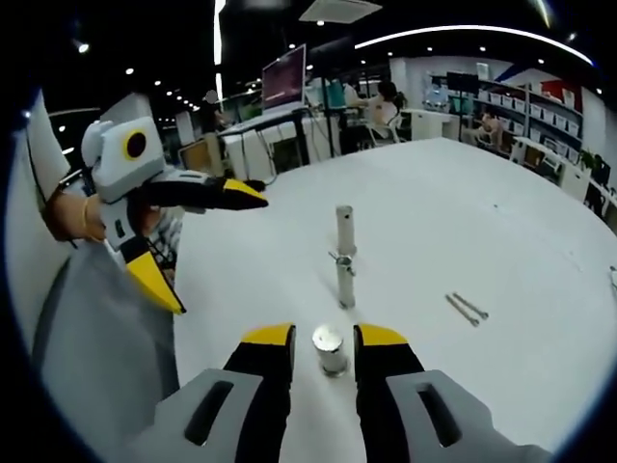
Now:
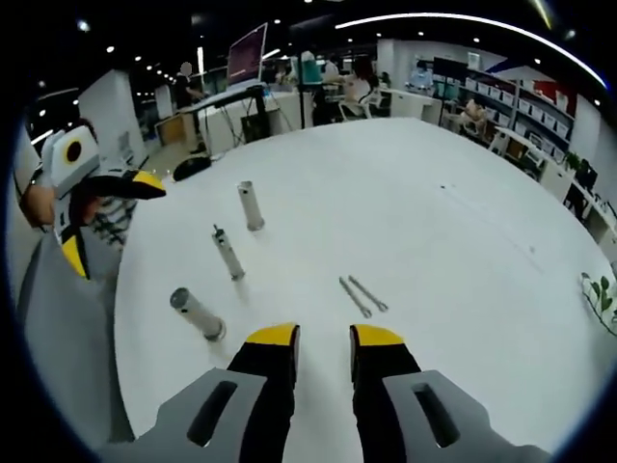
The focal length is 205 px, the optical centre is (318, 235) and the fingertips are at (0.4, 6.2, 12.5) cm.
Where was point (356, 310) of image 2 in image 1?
[465, 321]
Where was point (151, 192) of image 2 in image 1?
[247, 202]
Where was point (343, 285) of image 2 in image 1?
[450, 302]
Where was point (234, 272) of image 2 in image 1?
[346, 300]
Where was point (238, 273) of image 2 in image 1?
[350, 301]
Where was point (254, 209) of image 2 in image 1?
[350, 235]
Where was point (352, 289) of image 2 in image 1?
[458, 304]
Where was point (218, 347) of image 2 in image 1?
[337, 382]
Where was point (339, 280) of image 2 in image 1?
[446, 297]
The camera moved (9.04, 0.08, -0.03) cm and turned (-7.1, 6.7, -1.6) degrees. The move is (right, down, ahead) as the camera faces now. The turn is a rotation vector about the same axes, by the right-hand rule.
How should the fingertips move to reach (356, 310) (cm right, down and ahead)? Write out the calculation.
Same point in image 1: (465, 321)
Lens distortion: too large to triangulate
Depth by eye: about 17.9 cm
Right of the camera: about 3.5 cm
Down from the camera: about 6.9 cm
From the fingertips = (right, down, depth) - fingertips = (3.5, 6.9, 17.9) - (0.4, 6.2, 12.5) = (3.1, 0.7, 5.4) cm
Between the fingers? no
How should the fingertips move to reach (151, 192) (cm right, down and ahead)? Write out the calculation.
Same point in image 1: (247, 202)
Lens distortion: too large to triangulate
Depth by eye: about 15.7 cm
Right of the camera: about -17.4 cm
Down from the camera: about -4.5 cm
From the fingertips = (right, down, depth) - fingertips = (-17.4, -4.5, 15.7) - (0.4, 6.2, 12.5) = (-17.8, -10.7, 3.2) cm
Between the fingers? no
